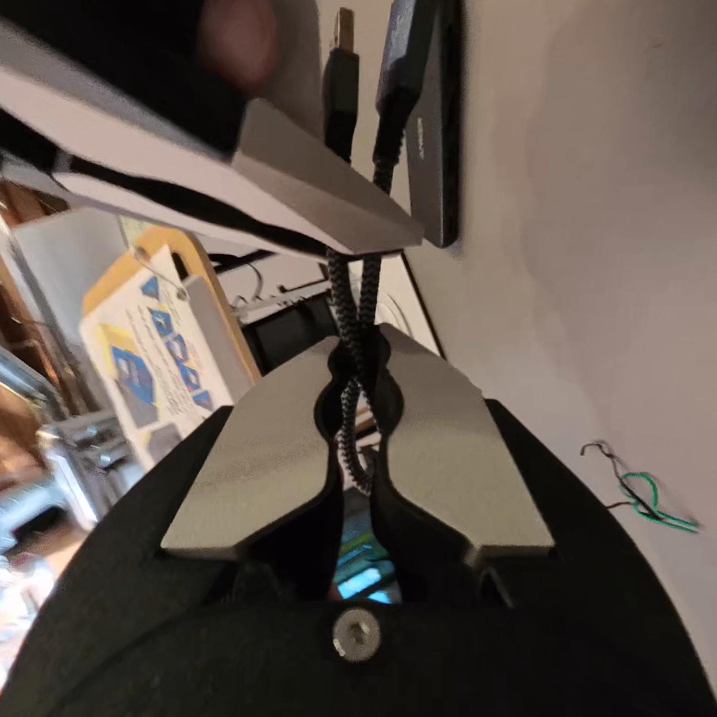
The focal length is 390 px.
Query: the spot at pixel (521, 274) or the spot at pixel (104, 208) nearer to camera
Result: The spot at pixel (104, 208).
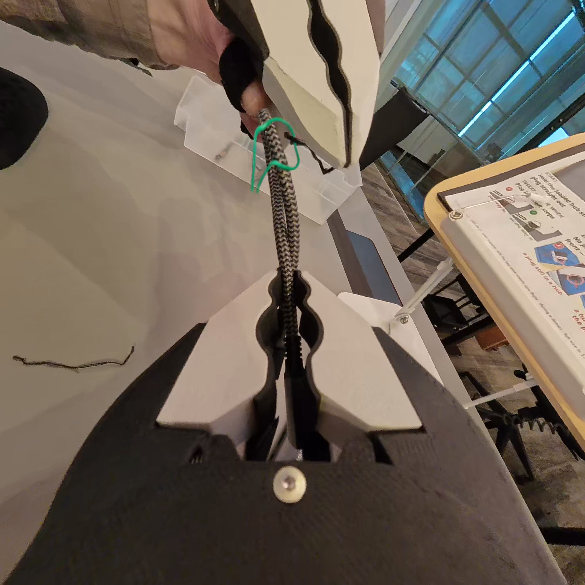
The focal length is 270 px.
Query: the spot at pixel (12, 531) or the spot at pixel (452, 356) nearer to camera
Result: The spot at pixel (12, 531).
